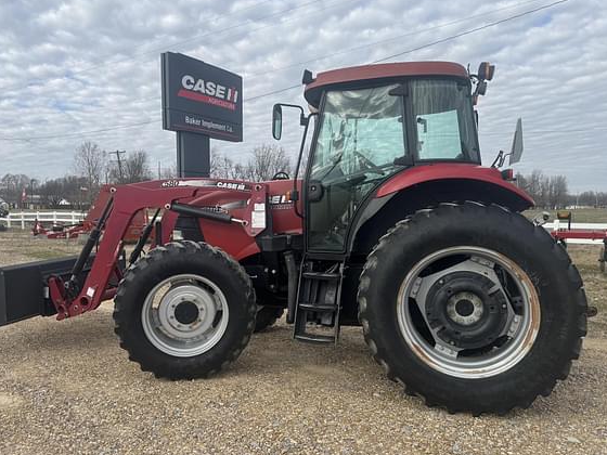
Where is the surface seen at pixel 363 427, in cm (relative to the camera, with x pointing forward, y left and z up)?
(286, -37, -124)

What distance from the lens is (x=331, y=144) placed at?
3893 mm

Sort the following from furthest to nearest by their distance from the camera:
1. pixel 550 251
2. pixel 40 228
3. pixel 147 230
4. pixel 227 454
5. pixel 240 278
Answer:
pixel 40 228, pixel 147 230, pixel 240 278, pixel 550 251, pixel 227 454

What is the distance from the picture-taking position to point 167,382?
3540 mm

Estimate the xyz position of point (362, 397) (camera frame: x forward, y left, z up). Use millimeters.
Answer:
(3326, -425, -1222)

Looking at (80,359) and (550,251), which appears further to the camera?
(80,359)

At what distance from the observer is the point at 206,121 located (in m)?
15.1

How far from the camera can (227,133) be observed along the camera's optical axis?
53.0ft

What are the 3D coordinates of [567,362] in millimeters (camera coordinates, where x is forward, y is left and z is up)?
(2979, -1678, -859)

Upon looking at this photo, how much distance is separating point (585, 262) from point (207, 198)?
375 inches

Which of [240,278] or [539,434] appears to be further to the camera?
[240,278]

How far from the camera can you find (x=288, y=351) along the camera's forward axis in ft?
14.4

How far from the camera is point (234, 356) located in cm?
366

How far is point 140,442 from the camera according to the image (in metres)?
2.66

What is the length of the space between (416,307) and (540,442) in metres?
1.13

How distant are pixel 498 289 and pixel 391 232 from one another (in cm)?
82

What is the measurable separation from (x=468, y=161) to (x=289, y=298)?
1.81 metres

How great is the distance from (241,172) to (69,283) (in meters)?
24.1

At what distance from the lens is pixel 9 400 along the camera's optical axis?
323 centimetres

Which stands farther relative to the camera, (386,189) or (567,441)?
(386,189)

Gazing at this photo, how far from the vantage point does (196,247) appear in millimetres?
3680

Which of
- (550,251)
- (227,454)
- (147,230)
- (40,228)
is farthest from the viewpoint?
(40,228)

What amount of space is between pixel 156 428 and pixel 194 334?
995mm
